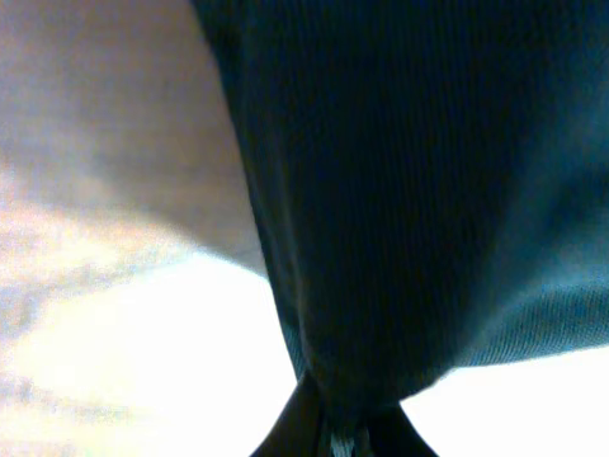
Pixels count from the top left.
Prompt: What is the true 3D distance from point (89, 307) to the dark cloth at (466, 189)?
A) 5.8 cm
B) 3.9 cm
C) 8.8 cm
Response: C

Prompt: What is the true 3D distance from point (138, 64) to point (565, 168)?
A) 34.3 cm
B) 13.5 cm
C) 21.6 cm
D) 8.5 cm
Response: D

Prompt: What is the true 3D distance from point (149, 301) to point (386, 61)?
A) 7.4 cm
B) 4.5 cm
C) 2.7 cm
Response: A

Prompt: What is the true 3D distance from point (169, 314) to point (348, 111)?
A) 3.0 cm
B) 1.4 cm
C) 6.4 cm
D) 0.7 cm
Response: C

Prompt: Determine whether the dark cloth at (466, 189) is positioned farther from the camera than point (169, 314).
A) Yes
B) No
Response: B

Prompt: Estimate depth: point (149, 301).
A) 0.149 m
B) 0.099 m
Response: B

